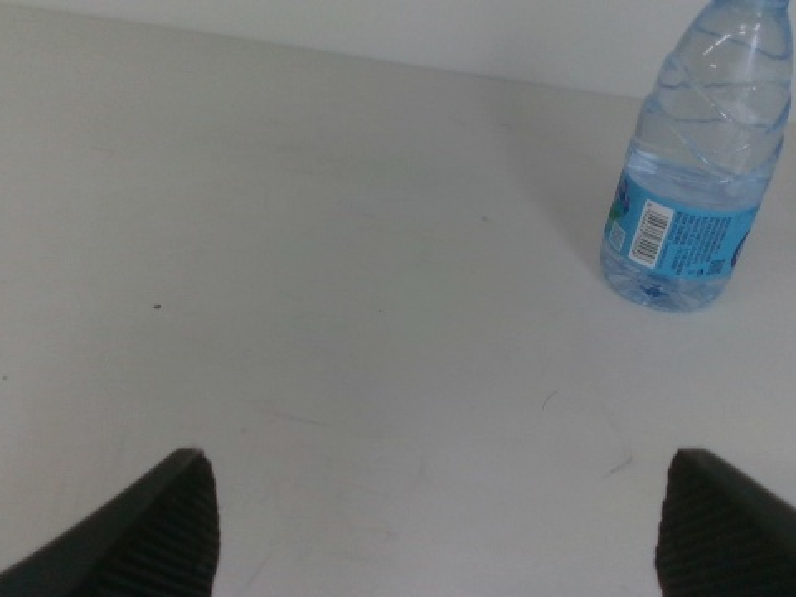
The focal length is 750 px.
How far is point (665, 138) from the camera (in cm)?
33.3
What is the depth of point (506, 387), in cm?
32.7
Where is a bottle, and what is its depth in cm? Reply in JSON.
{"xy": [712, 121], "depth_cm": 31.9}
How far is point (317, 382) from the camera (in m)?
0.319
